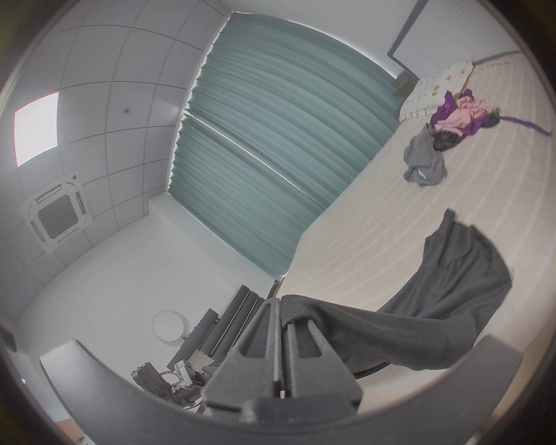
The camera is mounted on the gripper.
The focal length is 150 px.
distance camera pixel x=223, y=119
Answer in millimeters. Around 1677 mm
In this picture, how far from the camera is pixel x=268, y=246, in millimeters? Around 2442 mm
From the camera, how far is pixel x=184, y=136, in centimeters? Around 196.3 cm
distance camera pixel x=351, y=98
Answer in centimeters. Around 116.7 cm
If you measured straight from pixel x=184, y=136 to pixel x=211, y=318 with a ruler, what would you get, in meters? Around 2.775 m
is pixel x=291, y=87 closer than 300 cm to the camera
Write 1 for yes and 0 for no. 1
